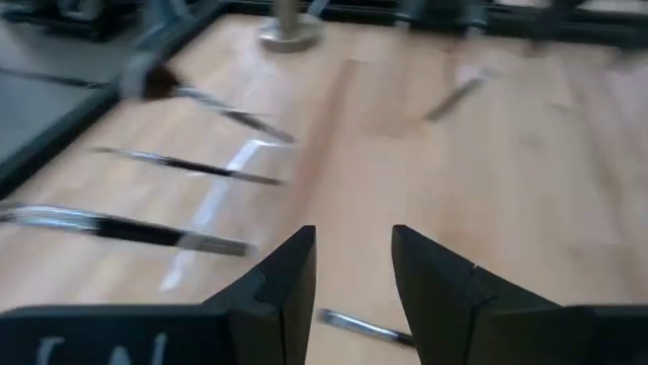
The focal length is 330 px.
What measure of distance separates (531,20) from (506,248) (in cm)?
38.5

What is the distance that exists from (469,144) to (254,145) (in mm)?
218

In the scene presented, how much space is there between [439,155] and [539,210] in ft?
0.32

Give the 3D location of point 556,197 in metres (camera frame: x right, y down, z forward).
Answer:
(0.200, 0.010, 0.283)

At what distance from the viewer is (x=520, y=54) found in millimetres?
448

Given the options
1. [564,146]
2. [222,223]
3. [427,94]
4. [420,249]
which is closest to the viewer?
[420,249]

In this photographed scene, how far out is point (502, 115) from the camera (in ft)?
1.18

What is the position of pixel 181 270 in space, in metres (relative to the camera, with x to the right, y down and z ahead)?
(-0.110, 0.064, 0.247)

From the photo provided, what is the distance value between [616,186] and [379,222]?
0.714ft

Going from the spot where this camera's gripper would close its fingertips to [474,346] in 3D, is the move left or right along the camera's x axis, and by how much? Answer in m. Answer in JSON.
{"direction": "right", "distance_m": 0.017}

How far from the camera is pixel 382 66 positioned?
436mm

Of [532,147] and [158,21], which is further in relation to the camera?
[158,21]

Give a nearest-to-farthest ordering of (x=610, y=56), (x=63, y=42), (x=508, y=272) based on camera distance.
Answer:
(x=508, y=272), (x=610, y=56), (x=63, y=42)

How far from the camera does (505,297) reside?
61 mm

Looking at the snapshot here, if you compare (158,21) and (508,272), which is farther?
(158,21)

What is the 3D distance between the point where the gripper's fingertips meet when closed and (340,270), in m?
0.14

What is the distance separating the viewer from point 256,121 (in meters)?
0.37

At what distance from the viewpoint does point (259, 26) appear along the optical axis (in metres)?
0.53

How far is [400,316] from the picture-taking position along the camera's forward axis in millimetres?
220

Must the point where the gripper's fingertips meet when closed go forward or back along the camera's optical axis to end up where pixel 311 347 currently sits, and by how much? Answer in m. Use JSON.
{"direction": "forward", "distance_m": 0.100}

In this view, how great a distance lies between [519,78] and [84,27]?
286.7 cm

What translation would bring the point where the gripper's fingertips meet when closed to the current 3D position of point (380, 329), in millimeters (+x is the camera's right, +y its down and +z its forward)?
(25, 75, 106)

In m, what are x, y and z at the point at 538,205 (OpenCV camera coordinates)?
(0.181, 0.017, 0.278)

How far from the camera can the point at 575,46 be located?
45.8 cm

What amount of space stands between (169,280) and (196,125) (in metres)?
0.19

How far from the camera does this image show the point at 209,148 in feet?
1.11

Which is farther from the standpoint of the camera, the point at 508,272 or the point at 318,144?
the point at 318,144
